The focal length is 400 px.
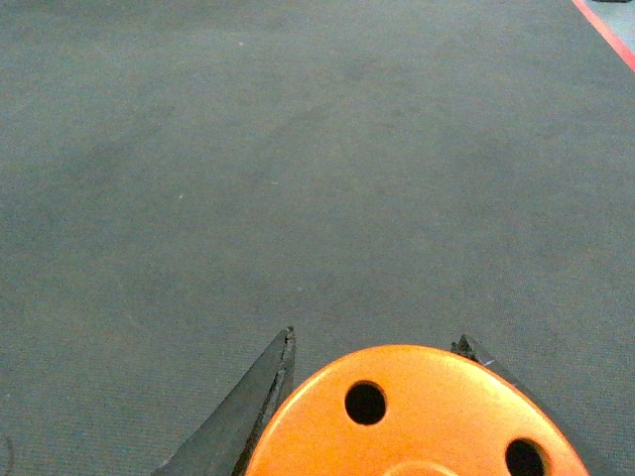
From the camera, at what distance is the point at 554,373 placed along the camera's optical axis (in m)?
0.287

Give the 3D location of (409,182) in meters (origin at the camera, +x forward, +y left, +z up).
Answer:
(0.438, -0.094, 0.069)

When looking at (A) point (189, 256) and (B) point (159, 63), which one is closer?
(A) point (189, 256)

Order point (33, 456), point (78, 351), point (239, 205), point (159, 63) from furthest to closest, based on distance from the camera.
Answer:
point (159, 63) > point (239, 205) > point (78, 351) > point (33, 456)

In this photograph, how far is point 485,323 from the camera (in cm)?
31.6

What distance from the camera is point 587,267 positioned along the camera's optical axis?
35.5cm

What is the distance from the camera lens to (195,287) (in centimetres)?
34.3

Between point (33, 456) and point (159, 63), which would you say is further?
point (159, 63)

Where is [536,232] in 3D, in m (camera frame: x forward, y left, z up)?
(0.385, -0.209, 0.012)

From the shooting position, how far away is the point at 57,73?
24.76 inches

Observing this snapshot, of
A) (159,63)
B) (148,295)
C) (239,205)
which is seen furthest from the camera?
(159,63)

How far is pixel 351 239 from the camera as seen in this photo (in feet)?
1.245

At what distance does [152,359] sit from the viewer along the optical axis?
0.297m

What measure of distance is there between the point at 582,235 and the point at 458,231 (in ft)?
0.395

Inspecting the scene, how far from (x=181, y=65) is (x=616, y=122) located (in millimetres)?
652

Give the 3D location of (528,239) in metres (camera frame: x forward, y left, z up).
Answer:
(0.379, -0.197, 0.005)

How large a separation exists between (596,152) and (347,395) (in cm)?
54.5

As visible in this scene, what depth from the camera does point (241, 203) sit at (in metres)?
0.416

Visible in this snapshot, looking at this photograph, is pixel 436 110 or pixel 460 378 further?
pixel 436 110

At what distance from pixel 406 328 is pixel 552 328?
117mm

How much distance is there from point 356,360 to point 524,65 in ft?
2.374

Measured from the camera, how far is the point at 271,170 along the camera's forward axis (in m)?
0.454

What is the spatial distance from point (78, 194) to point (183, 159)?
0.119 metres
